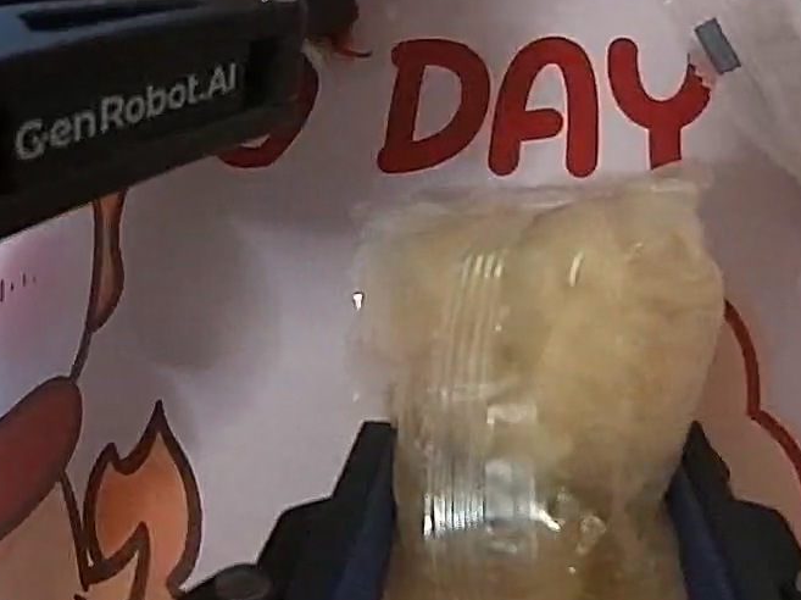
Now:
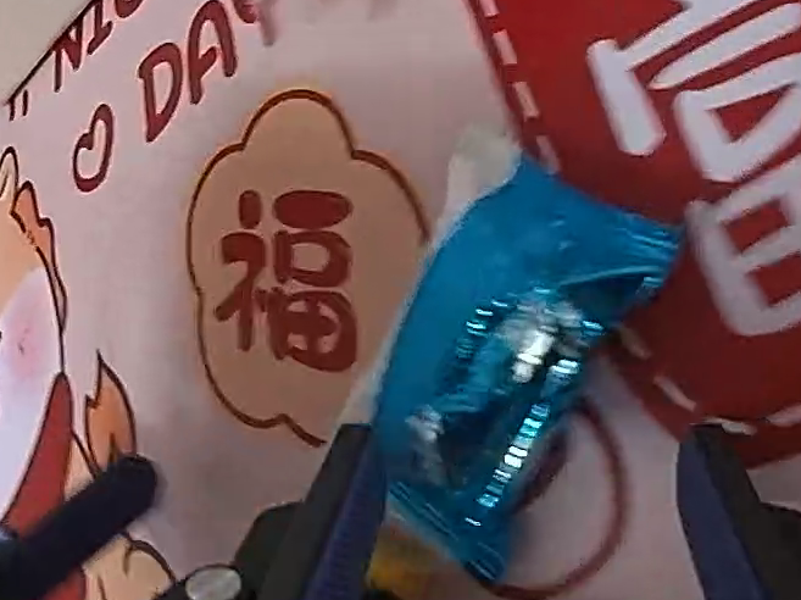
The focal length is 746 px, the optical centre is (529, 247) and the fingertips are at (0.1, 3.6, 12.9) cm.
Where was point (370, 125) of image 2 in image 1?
[788, 388]
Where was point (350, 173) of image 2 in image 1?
[747, 436]
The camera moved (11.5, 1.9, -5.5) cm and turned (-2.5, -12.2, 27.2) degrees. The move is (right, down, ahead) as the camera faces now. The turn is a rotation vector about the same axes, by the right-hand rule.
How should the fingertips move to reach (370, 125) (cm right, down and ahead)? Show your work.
Same point in image 1: (788, 388)
Lens distortion: large, but it has little effect on this depth
Without the rotation = (788, 388) rotated by (2.5, 12.2, -27.2) degrees = (1010, 182)
Disparity in x = 1010 - 370 = 640 px
Pixels from centre = 1010 - 529 = 481 px
Depth = (focal length * move right - pixels from centre * move ahead) / disparity = (746 * 11.5 - 481 * (-5.5)) / 640 = (8579 - (-2645.5)) / 640 = 11224.5 / 640 = 17.5 cm
Right of the camera = (x - centre x) * depth / focal length = (370 - 529) * 17.5 / 746 = -3.7 cm
Down from the camera = (y - centre y) * depth / focal length = (125 - 247) * 17.5 / 746 = -2.9 cm
Offset = (right, down, depth) - fingertips = (-3.7, -2.9, 17.5) - (0.1, 3.6, 12.9) = (-3.8, -6.5, 4.6) cm
Between the fingers? no
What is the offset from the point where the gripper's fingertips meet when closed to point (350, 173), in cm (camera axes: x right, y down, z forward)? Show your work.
Same point in image 1: (747, 436)
Lens distortion: small
Without the rotation = (747, 436) rotated by (2.5, 12.2, -27.2) degrees = (989, 249)
Disparity in x = 989 - 350 = 639 px
Pixels from centre = 989 - 529 = 460 px
Depth = (focal length * move right - pixels from centre * move ahead) / disparity = (746 * 11.5 - 460 * (-5.5)) / 639 = (8579 - (-2530)) / 639 = 11109 / 639 = 17.4 cm
Right of the camera = (x - centre x) * depth / focal length = (350 - 529) * 17.4 / 746 = -4.2 cm
Down from the camera = (y - centre y) * depth / focal length = (173 - 247) * 17.4 / 746 = -1.7 cm
Offset = (right, down, depth) - fingertips = (-4.2, -1.7, 17.4) - (0.1, 3.6, 12.9) = (-4.3, -5.3, 4.5) cm
Between the fingers? no
